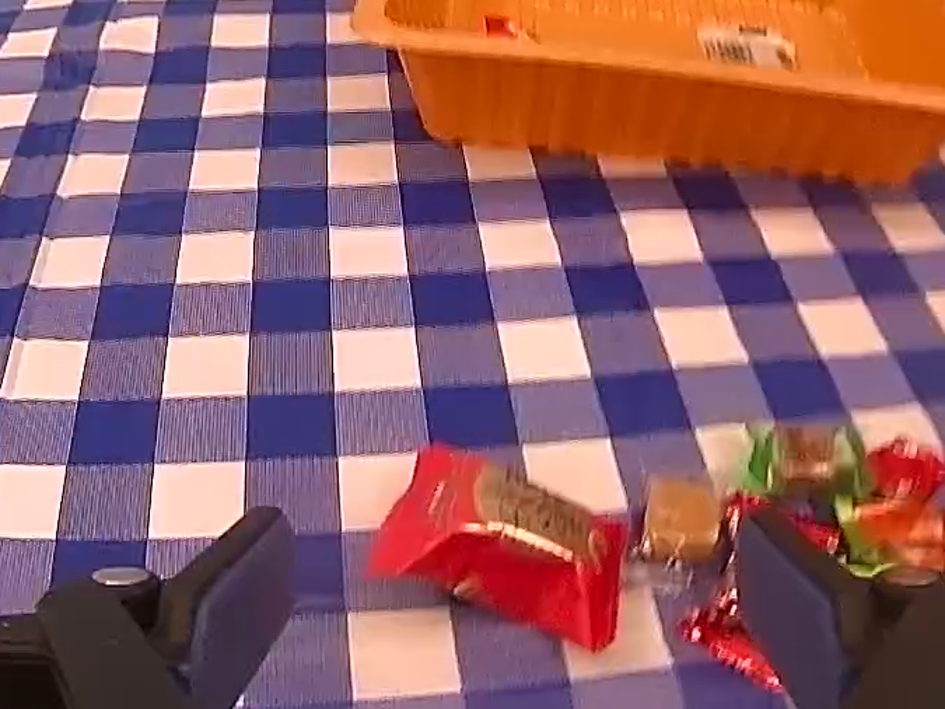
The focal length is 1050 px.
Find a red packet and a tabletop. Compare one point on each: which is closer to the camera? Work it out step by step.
Red packet: pixel (506, 537), depth ≈ 25.4 cm
Tabletop: pixel (157, 226), depth ≈ 38.1 cm
Compare the depths: 25.4 < 38.1
Answer: red packet
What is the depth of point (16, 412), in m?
0.31
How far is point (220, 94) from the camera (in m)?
0.45
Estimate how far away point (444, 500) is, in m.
0.26
